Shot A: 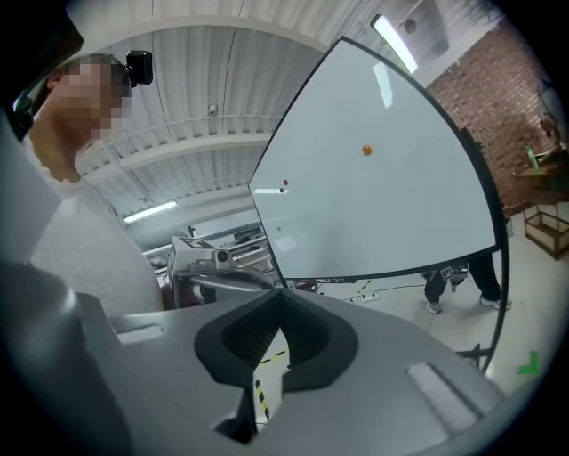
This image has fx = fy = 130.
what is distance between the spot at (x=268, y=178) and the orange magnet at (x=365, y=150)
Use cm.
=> about 64.8 cm
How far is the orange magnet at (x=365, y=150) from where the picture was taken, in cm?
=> about 39.1 cm
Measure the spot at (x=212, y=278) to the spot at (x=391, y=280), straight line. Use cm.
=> about 222.4 cm
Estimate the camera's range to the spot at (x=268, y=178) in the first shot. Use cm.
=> about 90.4 cm
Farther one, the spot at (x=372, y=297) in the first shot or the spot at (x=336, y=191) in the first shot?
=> the spot at (x=372, y=297) in the first shot
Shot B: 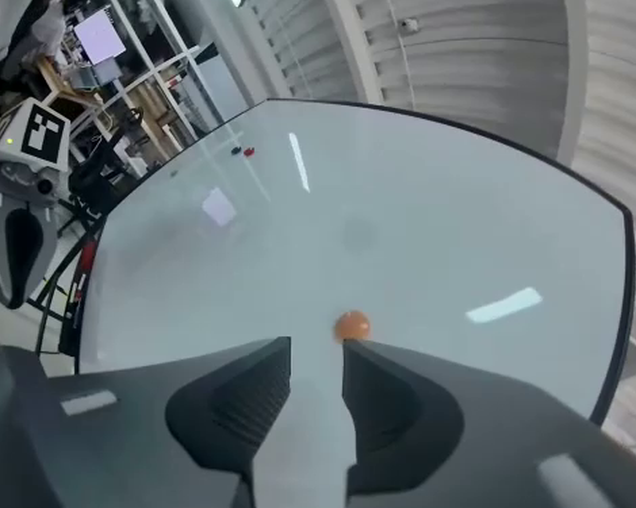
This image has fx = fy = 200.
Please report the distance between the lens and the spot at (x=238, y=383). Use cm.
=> about 6.3 cm
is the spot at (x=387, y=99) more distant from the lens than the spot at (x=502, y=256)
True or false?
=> true
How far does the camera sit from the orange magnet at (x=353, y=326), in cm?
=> about 19.2 cm
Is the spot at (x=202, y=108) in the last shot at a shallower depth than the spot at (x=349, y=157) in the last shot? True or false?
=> false
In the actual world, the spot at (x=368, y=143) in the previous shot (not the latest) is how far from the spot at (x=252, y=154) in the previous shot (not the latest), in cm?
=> about 250.1 cm
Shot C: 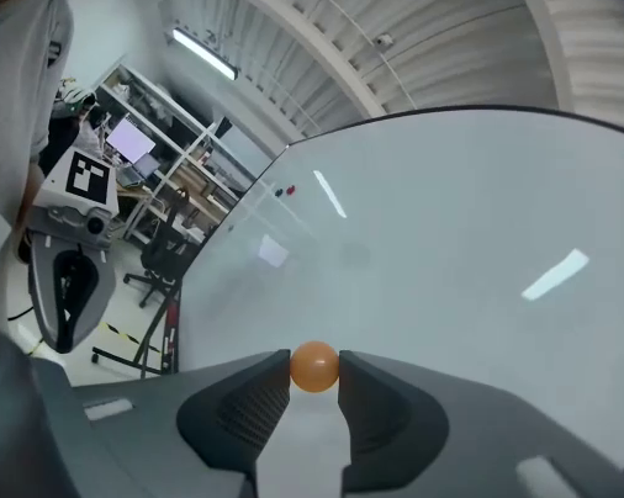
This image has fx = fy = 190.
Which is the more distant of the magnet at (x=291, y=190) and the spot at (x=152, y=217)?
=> the spot at (x=152, y=217)
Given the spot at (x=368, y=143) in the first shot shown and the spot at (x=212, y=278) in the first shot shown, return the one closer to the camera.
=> the spot at (x=212, y=278) in the first shot shown
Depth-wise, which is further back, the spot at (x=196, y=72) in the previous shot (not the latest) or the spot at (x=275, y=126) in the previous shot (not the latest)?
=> the spot at (x=196, y=72) in the previous shot (not the latest)
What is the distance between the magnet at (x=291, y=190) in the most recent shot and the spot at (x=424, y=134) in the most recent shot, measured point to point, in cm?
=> about 35.9 cm
